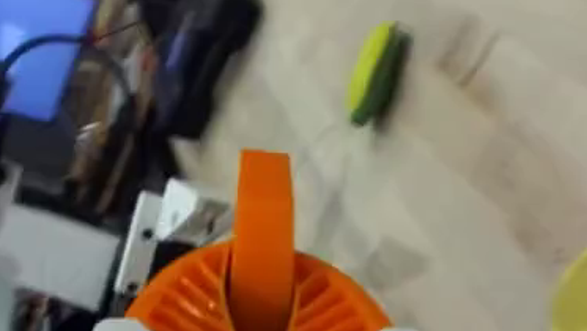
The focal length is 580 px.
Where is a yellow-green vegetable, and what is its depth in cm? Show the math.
Position in the image: (378, 68)
Edges: (362, 125), (392, 22)
Size in the image = sqrt((392 - 362)**2 + (125 - 22)**2) = 107 px
Real size ~ 9.0 cm
Distance = focal length * real size / size in the image = 580 * 9.0 / 107 = 48.8 cm
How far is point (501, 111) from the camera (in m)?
0.392
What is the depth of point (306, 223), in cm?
57.4
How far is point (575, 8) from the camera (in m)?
0.359
